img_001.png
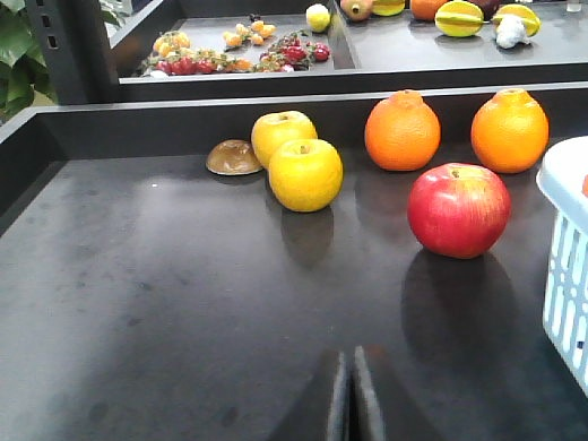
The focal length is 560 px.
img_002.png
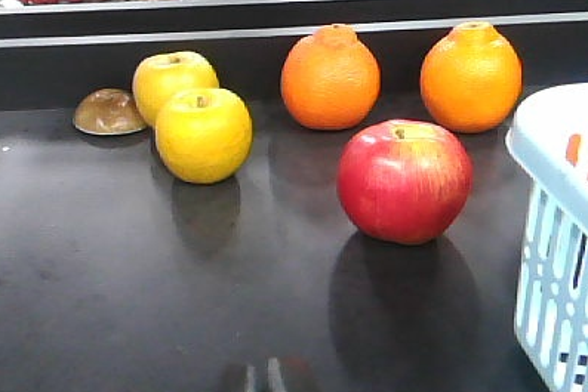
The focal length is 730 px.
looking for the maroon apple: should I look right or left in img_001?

right

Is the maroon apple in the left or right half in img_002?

right

